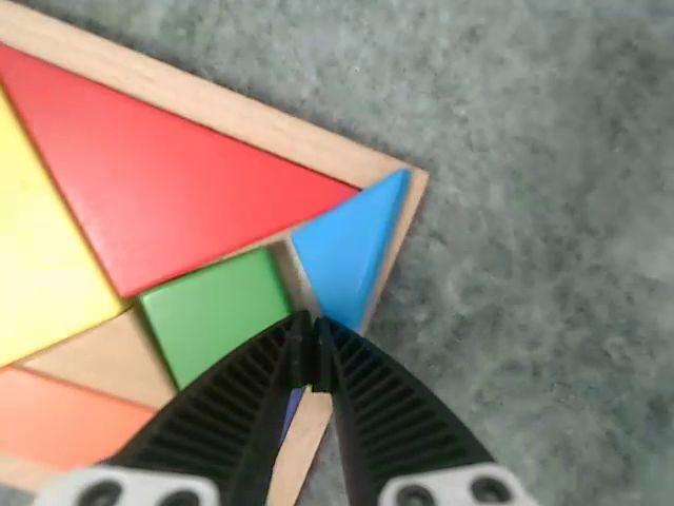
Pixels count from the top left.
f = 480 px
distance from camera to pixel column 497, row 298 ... 14.0 cm
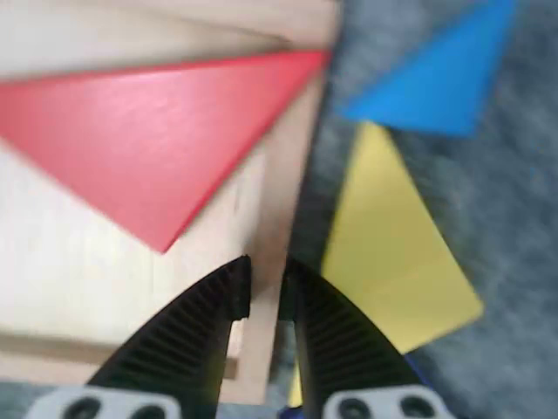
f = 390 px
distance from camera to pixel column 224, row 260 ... 12.3 cm
